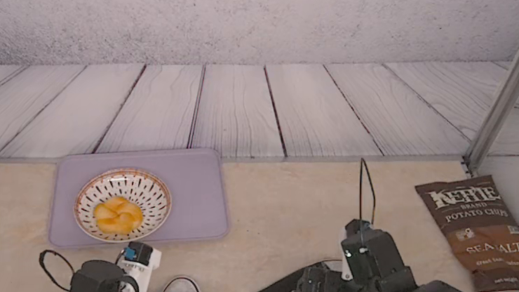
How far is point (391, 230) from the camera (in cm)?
111.0
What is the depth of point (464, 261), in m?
1.04
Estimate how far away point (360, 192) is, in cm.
67.3
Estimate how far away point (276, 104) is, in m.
1.15
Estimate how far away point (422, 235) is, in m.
1.10
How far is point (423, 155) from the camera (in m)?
1.27
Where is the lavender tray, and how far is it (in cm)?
(102, 198), 114.5 cm
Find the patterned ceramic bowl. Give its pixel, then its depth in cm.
(121, 204), 110.4 cm
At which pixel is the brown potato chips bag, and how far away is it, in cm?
(472, 211), 109.7 cm
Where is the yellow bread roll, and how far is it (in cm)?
(118, 215), 108.1 cm
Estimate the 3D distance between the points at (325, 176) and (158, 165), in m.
0.38
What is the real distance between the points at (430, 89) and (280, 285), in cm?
53.5
